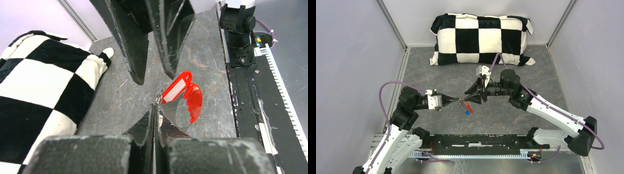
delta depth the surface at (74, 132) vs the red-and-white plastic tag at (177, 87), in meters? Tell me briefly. 0.376 meters more distance.
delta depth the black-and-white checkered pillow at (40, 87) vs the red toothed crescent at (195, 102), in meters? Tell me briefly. 0.263 meters more distance.
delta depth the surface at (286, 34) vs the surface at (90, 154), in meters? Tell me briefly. 0.458 meters more distance.
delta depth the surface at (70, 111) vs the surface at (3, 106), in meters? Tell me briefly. 0.105 meters more distance.
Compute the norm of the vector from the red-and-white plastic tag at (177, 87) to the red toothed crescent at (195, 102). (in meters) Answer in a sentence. It comes to 0.055 meters.
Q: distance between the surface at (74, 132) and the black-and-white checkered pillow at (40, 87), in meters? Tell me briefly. roughly 0.186 meters
